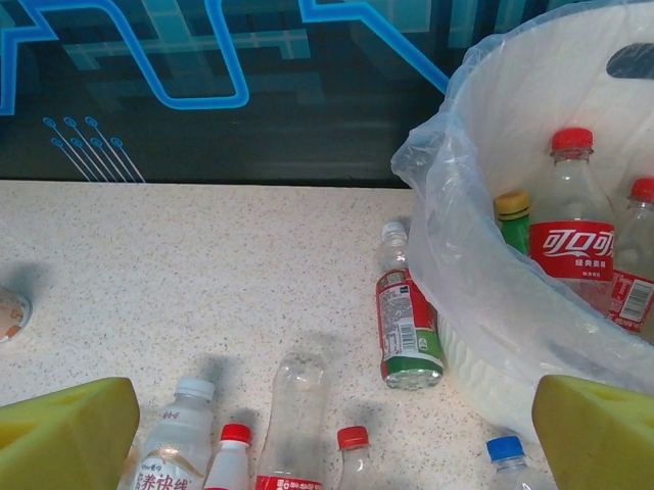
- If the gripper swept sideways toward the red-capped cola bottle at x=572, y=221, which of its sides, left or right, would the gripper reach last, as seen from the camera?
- right
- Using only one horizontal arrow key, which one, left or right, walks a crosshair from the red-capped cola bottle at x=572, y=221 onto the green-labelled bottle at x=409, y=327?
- left
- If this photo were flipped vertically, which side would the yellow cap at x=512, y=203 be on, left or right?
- right
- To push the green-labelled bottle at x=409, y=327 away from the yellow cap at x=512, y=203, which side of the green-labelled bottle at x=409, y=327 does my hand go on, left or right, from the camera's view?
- right
